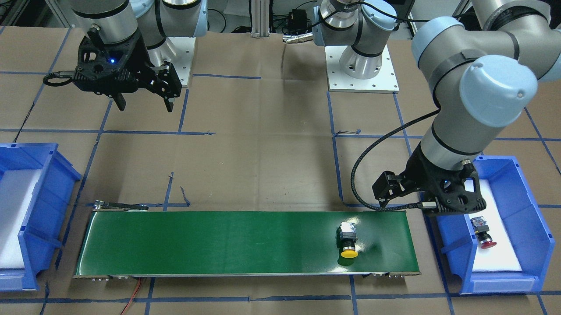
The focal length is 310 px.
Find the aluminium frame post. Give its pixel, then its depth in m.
(260, 8), 1.087 m
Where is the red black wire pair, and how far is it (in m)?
(140, 281), 0.735 m
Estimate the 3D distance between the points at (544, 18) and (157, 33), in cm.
93.1
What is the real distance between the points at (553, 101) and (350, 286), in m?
1.036
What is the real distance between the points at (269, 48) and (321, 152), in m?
0.477
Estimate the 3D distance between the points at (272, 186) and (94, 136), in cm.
57.5
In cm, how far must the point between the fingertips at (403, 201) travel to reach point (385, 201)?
6.1
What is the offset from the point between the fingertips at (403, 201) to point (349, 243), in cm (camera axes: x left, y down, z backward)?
8.0, 11.6, -11.8
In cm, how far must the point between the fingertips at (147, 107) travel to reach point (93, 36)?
18.6
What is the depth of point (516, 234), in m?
0.795
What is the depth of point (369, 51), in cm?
100.7
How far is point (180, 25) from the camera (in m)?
0.928
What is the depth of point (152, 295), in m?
0.727
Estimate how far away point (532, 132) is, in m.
1.035
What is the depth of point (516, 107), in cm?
33.2
